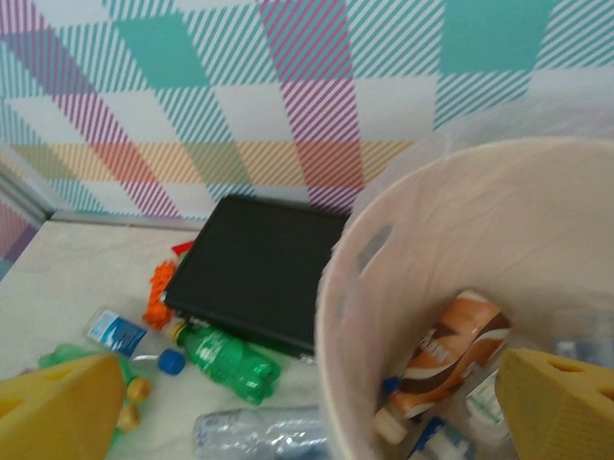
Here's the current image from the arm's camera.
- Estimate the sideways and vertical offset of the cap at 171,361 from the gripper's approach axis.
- Left 0.173 m and down 0.294 m.
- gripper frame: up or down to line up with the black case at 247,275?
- Down.
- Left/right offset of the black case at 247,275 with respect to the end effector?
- Left 0.077 m.
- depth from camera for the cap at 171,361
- 0.486 m.
